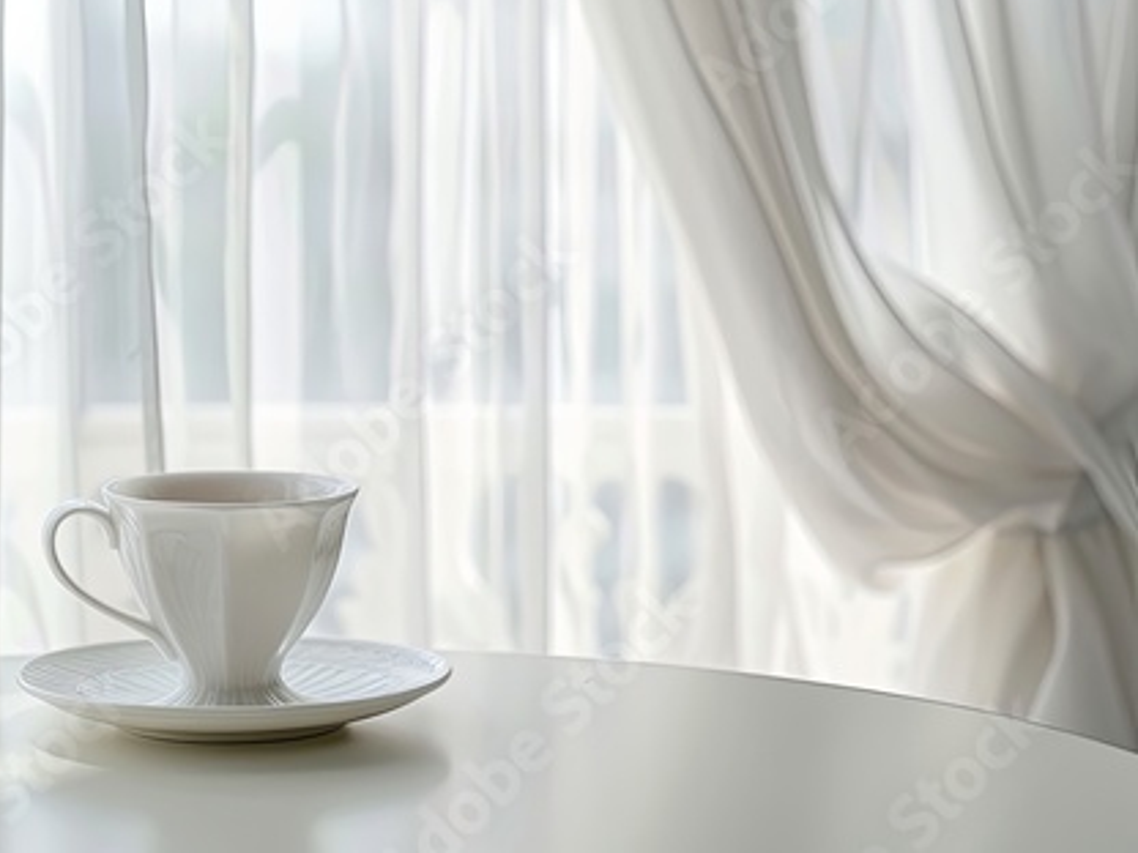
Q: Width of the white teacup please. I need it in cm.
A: Approx. 9.8 cm
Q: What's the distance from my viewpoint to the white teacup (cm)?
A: Approx. 110.6 cm
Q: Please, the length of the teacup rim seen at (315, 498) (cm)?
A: Approx. 8.9 cm
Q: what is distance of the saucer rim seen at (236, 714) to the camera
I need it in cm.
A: Approx. 109.0 cm
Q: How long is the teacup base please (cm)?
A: Approx. 4.9 cm
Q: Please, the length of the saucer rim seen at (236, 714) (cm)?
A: Approx. 14.2 cm
